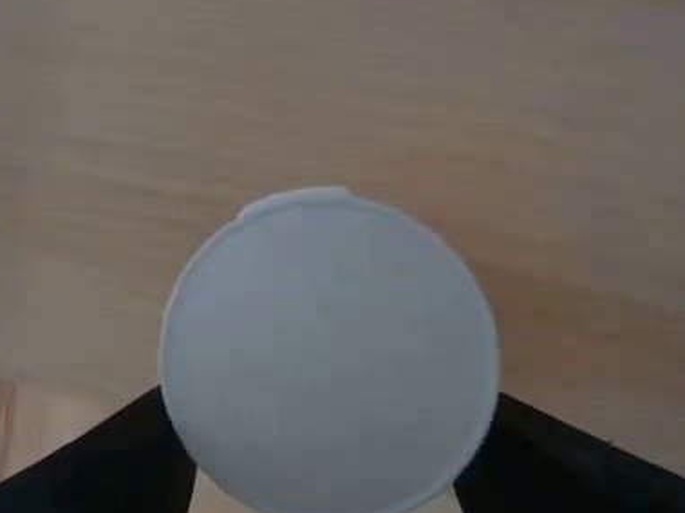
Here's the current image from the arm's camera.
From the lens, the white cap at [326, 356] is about 0.075 m away.
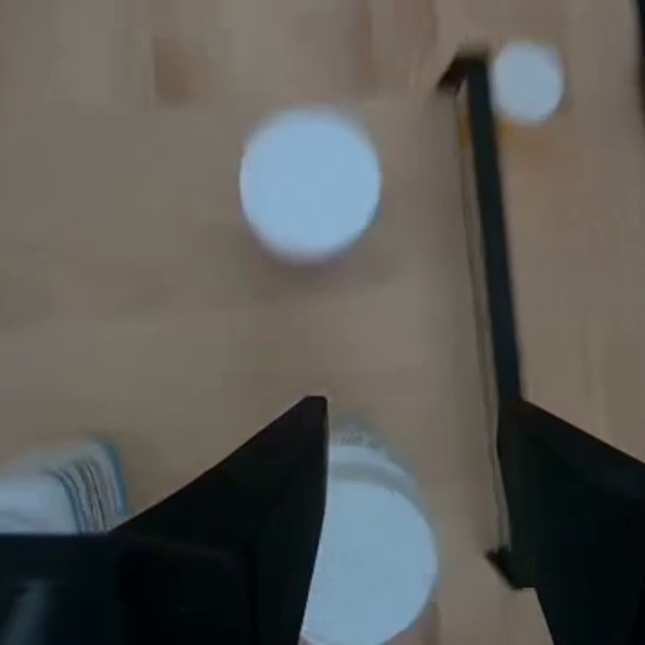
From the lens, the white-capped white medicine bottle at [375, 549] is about 0.152 m away.
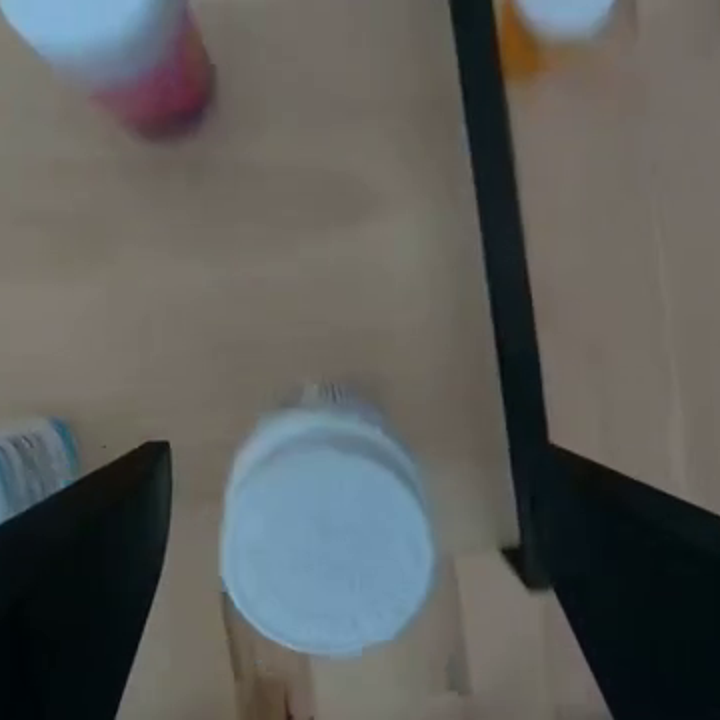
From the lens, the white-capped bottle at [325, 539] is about 0.133 m away.
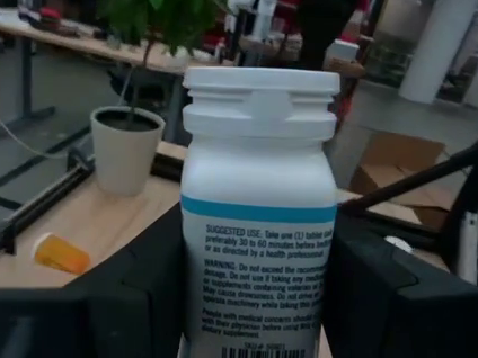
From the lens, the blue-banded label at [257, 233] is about 0.077 m away.
